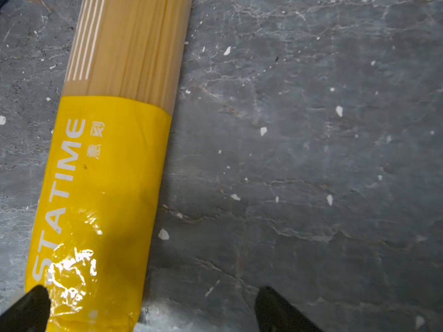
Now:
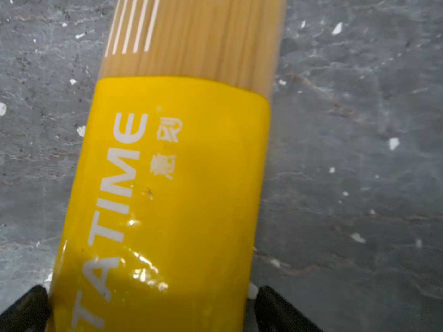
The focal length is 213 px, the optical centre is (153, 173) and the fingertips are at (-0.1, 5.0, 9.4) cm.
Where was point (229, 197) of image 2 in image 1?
[132, 169]
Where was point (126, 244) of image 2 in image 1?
[71, 199]
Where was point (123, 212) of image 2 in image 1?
[69, 180]
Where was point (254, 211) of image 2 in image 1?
[155, 180]
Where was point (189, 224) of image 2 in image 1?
[106, 185]
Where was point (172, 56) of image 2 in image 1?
[101, 82]
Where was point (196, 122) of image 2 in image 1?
[113, 124]
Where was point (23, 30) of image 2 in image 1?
[16, 65]
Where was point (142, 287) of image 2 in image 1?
[79, 225]
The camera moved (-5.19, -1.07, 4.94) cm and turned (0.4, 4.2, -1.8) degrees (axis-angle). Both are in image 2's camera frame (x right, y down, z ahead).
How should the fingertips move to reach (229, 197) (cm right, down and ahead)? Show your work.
In image 1: (132, 169)
Lens distortion: small
Corrected for the turn = (132, 169) rotated by (-0.4, -4.2, 1.8) degrees = (116, 170)
Shift in x = 116 - 229 = -113 px
Pixels from centre = 116 - 153 = -37 px
Depth = (focal length * move right - pixels from centre * move ahead) / shift = (213 * (-5.19) - (-37) * 4.94) / (-113) = (-1105.47 - (-182.78)) / (-113) = -922.69 / (-113) = 8.2 cm
Right of the camera = (x - centre x) * depth / focal length = (229 - 153) * 8.2 / 213 = 2.9 cm
Down from the camera = (y - centre y) * depth / focal length = (197 - 173) * 8.2 / 213 = 0.9 cm
From the fingertips = (right, down, depth) - fingertips = (2.9, 0.9, 8.2) - (-0.1, 5.0, 9.4) = (3.0, -4.1, -1.2) cm
Between the fingers? no
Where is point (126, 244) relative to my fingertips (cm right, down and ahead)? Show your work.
In image 1: (71, 199)
Lens distortion: small
Corrected for the turn = (71, 199) rotated by (-0.4, -4.2, 1.8) degrees = (52, 198)
Shift in x = 52 - 126 = -74 px
Pixels from centre = 52 - 153 = -101 px
Depth = (focal length * move right - pixels from centre * move ahead) / shift = (213 * (-5.19) - (-101) * 4.94) / (-74) = (-1105.47 - (-498.94)) / (-74) = -606.53 / (-74) = 8.2 cm
Right of the camera ~ -1.0 cm
Down from the camera ~ 2.6 cm
From the fingertips = (right, down, depth) - fingertips = (-1.0, 2.6, 8.2) - (-0.1, 5.0, 9.4) = (-0.9, -2.4, -1.2) cm
Between the fingers? no
